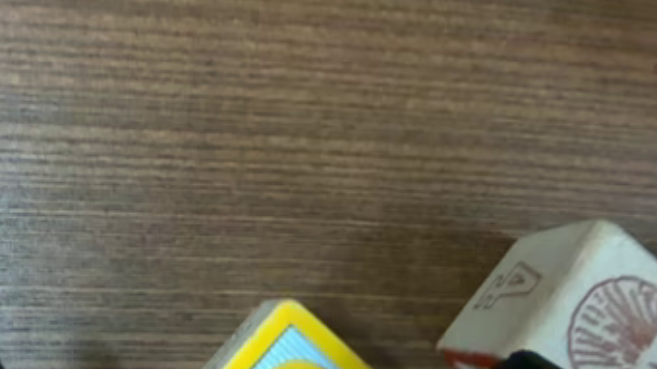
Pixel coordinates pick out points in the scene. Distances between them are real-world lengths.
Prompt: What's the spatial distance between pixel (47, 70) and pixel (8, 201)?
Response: About 3.0 cm, straight-line.

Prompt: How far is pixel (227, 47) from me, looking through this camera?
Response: The depth is 14.0 cm.

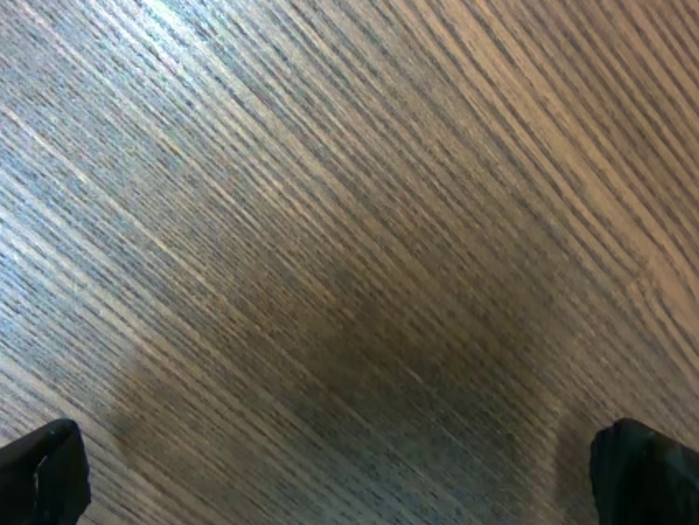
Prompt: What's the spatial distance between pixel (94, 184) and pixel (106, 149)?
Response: About 0.7 cm, straight-line.

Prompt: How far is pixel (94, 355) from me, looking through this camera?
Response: The depth is 10.4 cm.

